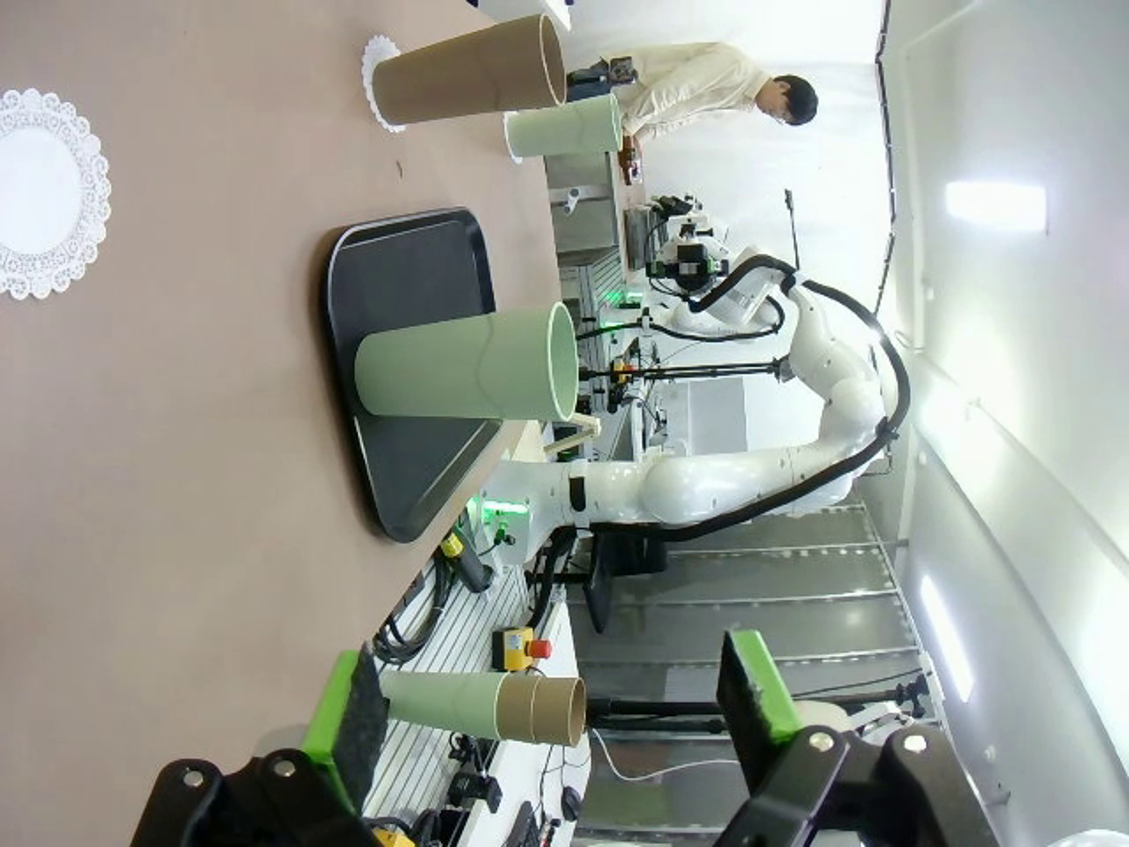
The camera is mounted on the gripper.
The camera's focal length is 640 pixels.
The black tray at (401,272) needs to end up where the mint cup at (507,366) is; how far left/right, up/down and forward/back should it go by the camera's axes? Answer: 10.7 cm to the right; 10.1 cm down; 13.4 cm back.
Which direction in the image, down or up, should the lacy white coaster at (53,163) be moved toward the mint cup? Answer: Down.
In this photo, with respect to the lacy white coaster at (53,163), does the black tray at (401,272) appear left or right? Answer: Right.
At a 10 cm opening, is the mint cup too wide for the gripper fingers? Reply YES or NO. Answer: NO.
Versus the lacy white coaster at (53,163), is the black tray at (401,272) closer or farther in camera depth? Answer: Farther.
